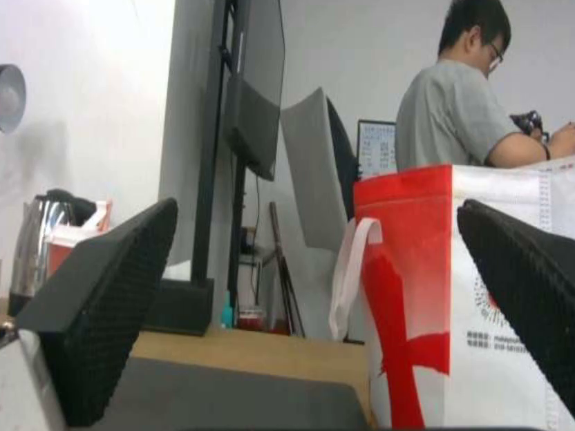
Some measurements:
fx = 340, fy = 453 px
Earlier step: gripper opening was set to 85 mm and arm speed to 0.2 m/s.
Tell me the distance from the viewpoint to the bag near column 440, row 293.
about 1.1 ft

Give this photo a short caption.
Red and white bag on a workshop table

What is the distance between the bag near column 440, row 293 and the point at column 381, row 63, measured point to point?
about 10.1 ft

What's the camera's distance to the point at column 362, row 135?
about 9.3 ft

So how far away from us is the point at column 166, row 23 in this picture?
about 3.1 ft

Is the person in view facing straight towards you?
No, he's turned away.

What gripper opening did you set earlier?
The gripper opening was set to 85 mm.

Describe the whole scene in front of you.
A red and white bag with a pale handle stands on a wooden surface, near a flat dark grey item. Behind it are a large screen on a dark stand and a person in a grey T-shirt and glasses. Dark gripper fingers reach in from both sides, and the walls are pale.

